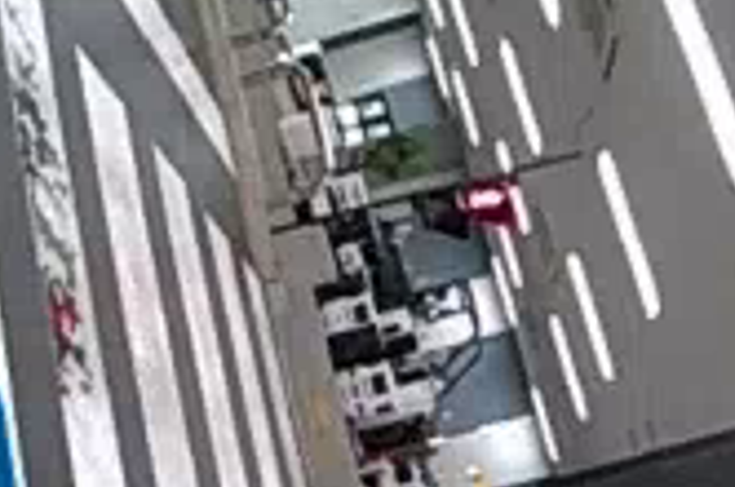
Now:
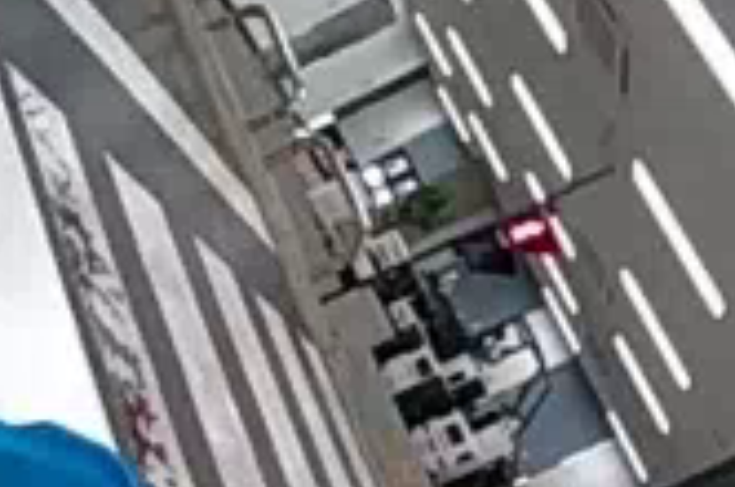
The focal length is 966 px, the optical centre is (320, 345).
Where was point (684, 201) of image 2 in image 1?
[641, 198]
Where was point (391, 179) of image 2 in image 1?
[365, 120]
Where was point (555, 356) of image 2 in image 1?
[491, 325]
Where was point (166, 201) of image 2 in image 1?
[130, 105]
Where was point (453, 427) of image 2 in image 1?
[379, 377]
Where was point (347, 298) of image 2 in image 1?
[298, 233]
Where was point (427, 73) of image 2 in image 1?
[419, 20]
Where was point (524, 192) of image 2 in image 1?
[492, 159]
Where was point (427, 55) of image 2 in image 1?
[423, 2]
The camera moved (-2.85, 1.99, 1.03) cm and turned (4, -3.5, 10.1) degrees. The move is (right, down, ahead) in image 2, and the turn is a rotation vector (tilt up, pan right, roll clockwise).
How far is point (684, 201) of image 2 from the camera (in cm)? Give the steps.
In image 1: (641, 198)
Lens distortion: small
Without the rotation = (641, 198) rotated by (-4, 3.5, -10.1) degrees = (679, 204)
Shift in x = 679 − 684 = -5 px, too small to triangulate
Estimated depth ≈ 594.8 cm
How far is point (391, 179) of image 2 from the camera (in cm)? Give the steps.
In image 1: (365, 120)
Lens distortion: small
Without the rotation = (365, 120) rotated by (-4, 3.5, -10.1) degrees = (389, 180)
Shift in x = 389 − 391 = -2 px, too small to triangulate
Estimated depth ≈ 818.6 cm
